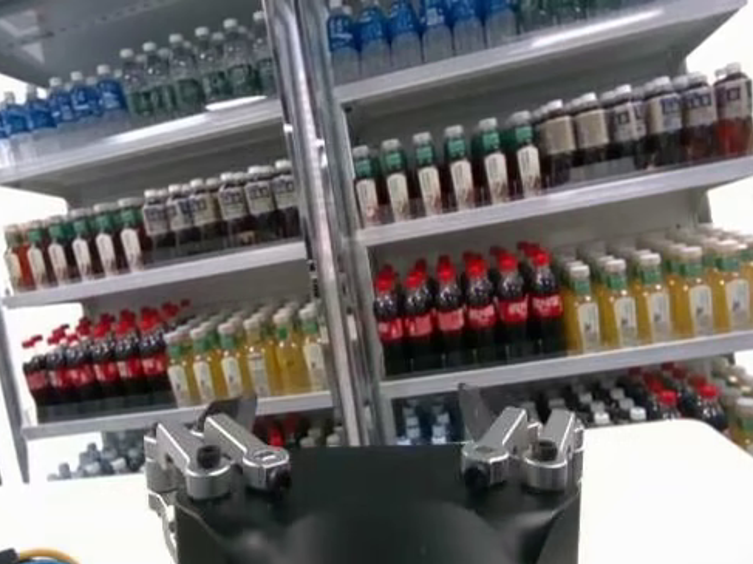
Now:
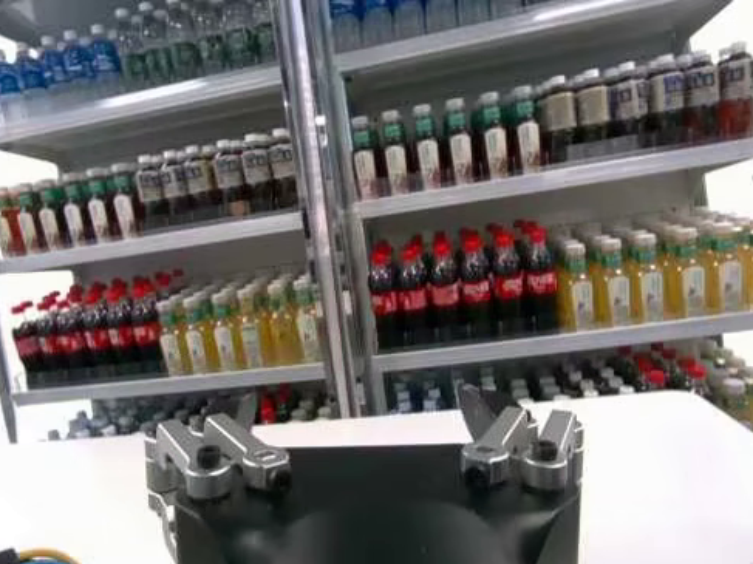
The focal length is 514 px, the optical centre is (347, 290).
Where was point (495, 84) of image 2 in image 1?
[493, 110]
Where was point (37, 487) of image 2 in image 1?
[46, 530]
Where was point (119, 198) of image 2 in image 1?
[126, 232]
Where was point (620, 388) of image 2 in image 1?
[631, 410]
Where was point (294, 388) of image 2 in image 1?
[302, 417]
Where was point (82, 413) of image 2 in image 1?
[92, 445]
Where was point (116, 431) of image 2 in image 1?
[126, 464]
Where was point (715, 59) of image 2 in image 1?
[710, 80]
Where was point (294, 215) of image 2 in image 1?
[298, 244]
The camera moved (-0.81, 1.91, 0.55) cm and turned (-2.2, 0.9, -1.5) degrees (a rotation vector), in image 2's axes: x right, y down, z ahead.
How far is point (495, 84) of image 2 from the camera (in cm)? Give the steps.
Match in image 1: (493, 110)
Lens distortion: small
Without the rotation = (493, 110) rotated by (2.2, -0.9, 1.5) degrees = (491, 92)
Disparity in y = 92 - 84 = 8 px, too small to triangulate
Estimated depth: about 138.2 cm
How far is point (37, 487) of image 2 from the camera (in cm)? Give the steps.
Match in image 1: (46, 530)
Lens distortion: small
Without the rotation = (46, 530) rotated by (2.2, -0.9, 1.5) degrees = (34, 501)
Disparity in y = 501 - 487 = 14 px
Pixels from centre = 501 - 290 = 211 px
Depth = (focal length * move down - pixels from centre * move ahead) / disparity = (514 * 1.91 - 211 * 0.55) / 14 = (981.74 - 116.05) / 14 = 865.69 / 14 = 61.8 cm
